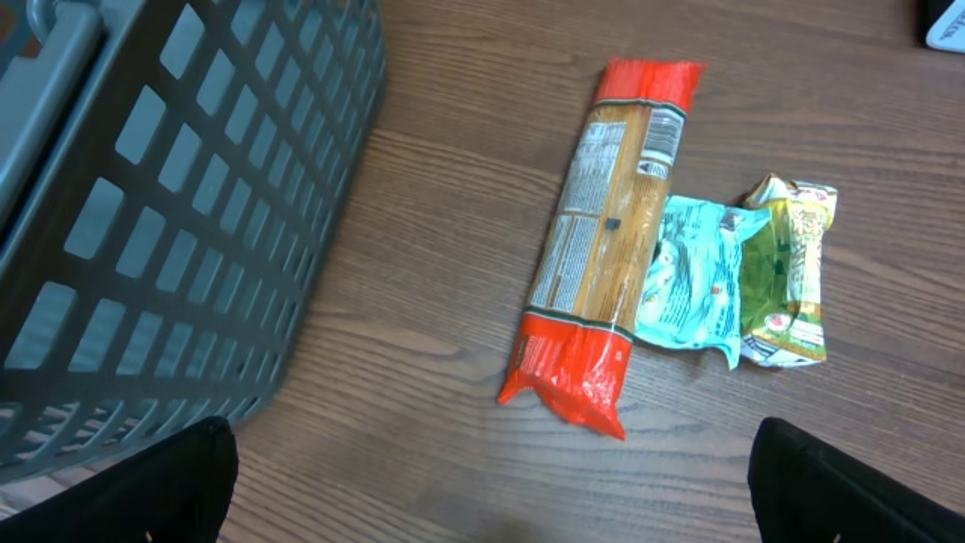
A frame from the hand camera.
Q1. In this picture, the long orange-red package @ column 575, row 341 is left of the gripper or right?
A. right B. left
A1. A

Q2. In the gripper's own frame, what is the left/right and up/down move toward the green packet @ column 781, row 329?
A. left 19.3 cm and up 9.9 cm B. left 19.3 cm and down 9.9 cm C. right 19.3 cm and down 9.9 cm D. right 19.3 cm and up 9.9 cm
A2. C

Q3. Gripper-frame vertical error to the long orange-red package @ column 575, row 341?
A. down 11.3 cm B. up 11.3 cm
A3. A

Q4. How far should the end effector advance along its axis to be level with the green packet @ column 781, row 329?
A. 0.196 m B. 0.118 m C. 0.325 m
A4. A

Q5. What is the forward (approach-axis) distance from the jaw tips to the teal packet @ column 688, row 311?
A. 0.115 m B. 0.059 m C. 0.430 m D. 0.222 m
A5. D

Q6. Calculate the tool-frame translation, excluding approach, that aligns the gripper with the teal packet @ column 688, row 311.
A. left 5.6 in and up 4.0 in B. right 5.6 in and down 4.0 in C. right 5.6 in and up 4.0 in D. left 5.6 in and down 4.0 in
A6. B

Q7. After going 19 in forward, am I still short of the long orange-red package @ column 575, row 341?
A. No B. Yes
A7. A

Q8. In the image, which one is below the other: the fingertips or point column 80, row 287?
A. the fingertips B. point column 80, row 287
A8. A

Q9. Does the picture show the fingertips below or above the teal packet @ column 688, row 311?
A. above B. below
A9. B

